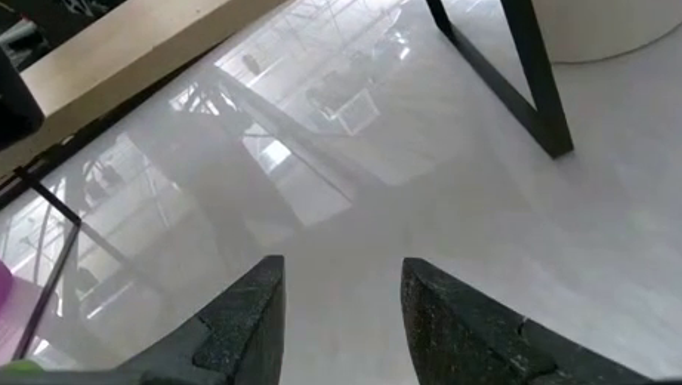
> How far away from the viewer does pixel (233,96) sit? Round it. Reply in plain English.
In camera coordinates, pixel (233,96) has a depth of 0.55 meters.
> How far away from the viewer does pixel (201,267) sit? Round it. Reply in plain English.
In camera coordinates, pixel (201,267) has a depth of 0.35 meters.
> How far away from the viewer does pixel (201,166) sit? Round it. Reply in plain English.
In camera coordinates, pixel (201,166) has a depth of 0.46 meters.
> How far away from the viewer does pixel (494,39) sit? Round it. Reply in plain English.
In camera coordinates, pixel (494,39) has a depth of 0.37 meters.
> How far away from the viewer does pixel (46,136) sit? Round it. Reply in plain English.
In camera coordinates, pixel (46,136) has a depth of 0.21 meters.
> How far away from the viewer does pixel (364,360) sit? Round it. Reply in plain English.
In camera coordinates, pixel (364,360) has a depth of 0.23 meters.
